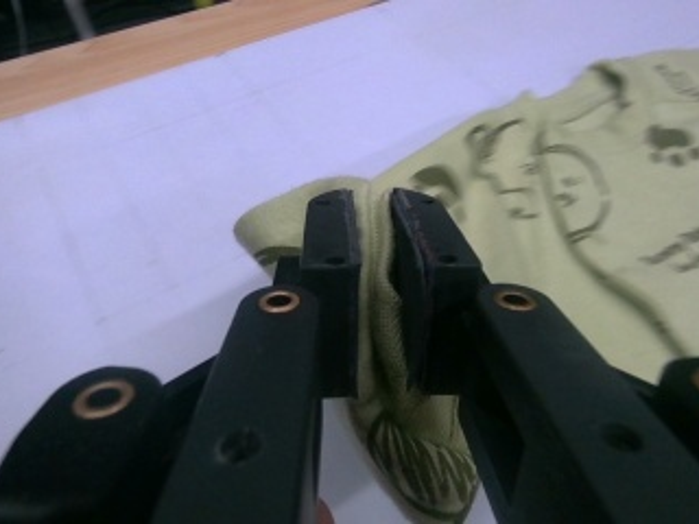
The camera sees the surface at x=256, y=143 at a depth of 25.0 centimeters.
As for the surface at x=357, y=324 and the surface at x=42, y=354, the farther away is the surface at x=42, y=354.
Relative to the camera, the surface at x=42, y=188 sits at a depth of 22.6 centimeters.
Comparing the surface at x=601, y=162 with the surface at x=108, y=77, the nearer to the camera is the surface at x=601, y=162.
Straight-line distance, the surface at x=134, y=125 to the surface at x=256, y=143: 6.9 centimeters.
